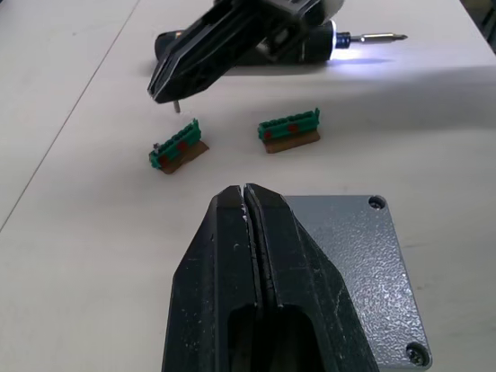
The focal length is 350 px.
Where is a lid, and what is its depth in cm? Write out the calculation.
Location: (352, 251)
Endpoints: (333, 196), (427, 368)
Apparent span = √((427 - 333)² + (368 - 196)²) = 196 px
Real span ≈ 7.5 cm
Depth = focal length × real span / apparent span = 350 × 7.5 / 196 = 13.4 cm
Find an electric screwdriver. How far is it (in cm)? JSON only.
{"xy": [294, 43], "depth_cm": 20.0}
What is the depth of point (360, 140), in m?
0.256
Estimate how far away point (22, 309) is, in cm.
20.9
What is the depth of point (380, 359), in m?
0.120
